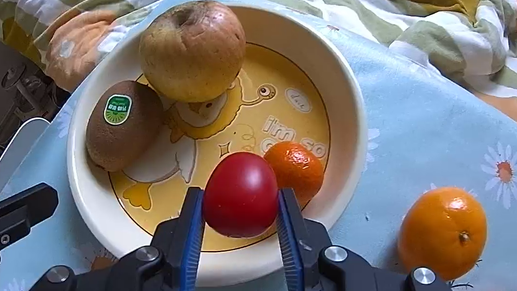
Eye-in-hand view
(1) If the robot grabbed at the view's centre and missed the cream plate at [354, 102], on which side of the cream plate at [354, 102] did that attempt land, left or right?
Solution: left
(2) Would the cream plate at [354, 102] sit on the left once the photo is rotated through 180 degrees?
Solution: yes
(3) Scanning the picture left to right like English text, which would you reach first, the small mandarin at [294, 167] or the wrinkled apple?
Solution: the wrinkled apple
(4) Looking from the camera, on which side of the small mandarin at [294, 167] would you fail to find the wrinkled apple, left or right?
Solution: right
